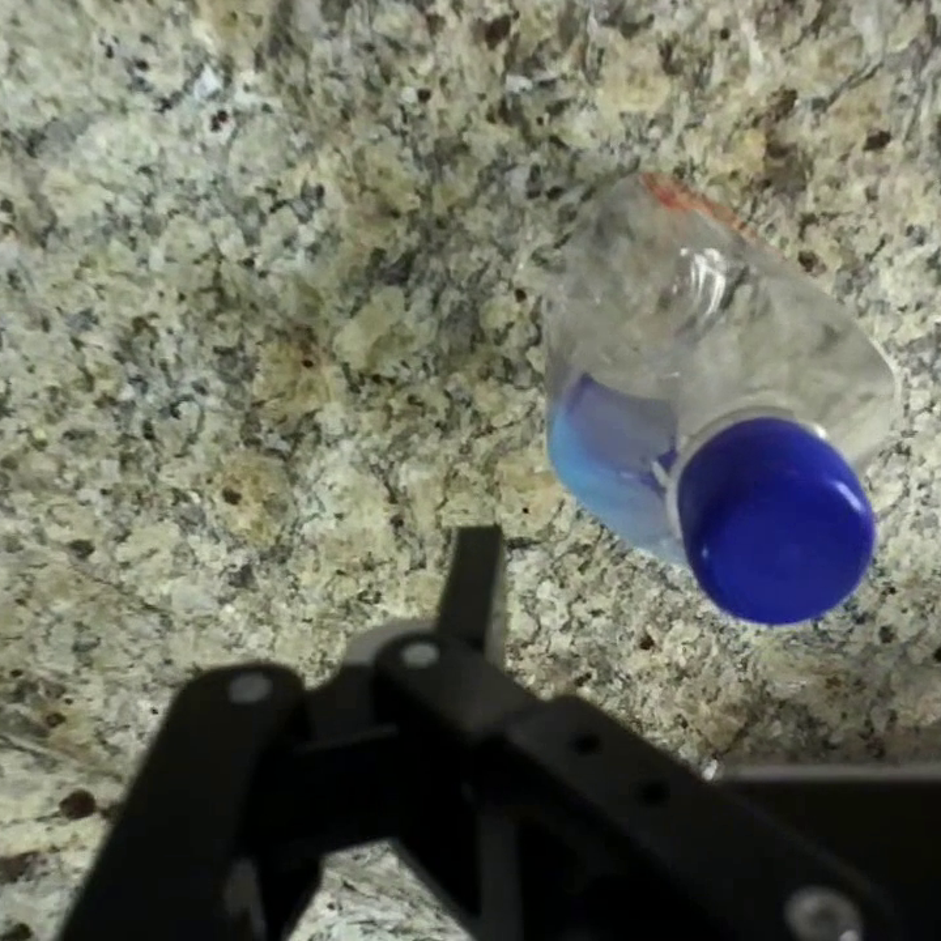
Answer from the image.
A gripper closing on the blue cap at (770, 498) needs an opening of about 2.9 centimetres.
